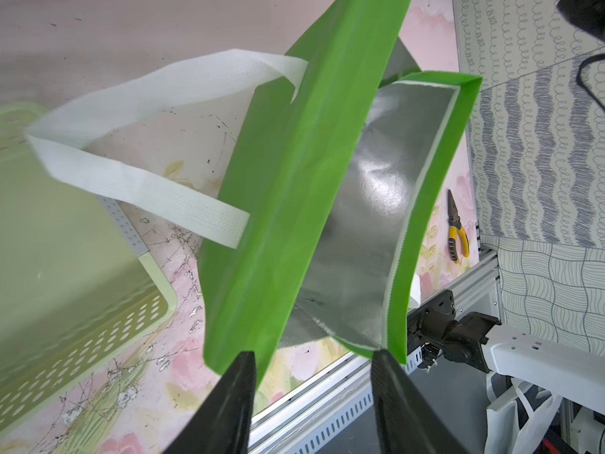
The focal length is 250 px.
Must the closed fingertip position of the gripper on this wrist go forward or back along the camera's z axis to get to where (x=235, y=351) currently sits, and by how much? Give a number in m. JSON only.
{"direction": "forward", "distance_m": 0.026}

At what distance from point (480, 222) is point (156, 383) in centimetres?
78.4

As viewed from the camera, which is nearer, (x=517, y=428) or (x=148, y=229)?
(x=148, y=229)

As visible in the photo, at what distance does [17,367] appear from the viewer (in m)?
0.29

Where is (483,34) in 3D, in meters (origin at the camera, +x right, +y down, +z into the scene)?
(0.416, -0.413, 0.555)

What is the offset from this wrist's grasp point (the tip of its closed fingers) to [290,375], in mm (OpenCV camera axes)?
(-23, 182, 333)

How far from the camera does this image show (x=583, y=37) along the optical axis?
1.400 ft

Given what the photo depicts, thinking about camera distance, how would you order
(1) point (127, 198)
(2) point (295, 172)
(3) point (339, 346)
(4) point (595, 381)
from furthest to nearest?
(3) point (339, 346), (4) point (595, 381), (1) point (127, 198), (2) point (295, 172)

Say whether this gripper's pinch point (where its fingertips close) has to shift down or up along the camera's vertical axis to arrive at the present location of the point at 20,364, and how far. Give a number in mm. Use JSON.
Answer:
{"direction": "down", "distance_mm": 88}

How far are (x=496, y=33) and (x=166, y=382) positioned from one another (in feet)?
2.85

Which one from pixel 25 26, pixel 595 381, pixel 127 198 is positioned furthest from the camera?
pixel 595 381

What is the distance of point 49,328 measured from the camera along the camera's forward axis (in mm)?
294

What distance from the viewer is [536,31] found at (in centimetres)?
47.8

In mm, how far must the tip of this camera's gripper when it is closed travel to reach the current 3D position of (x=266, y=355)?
35

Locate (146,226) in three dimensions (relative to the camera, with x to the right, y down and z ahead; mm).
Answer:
(-192, -1, 325)

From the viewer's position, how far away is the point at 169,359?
34.9 centimetres

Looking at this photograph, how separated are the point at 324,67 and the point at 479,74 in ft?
2.19

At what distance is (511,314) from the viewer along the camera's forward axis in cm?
66.3

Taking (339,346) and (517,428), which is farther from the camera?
(517,428)

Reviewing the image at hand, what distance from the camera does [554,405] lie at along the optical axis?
65.3 cm

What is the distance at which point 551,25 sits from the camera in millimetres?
458

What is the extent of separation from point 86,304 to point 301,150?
0.33 meters

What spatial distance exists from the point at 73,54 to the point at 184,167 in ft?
0.49

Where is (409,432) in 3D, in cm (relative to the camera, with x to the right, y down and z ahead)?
(2.8, 4.9, 6.5)

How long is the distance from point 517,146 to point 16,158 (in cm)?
83.4

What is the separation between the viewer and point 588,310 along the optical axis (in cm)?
51.8

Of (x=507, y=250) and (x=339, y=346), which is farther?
(x=507, y=250)
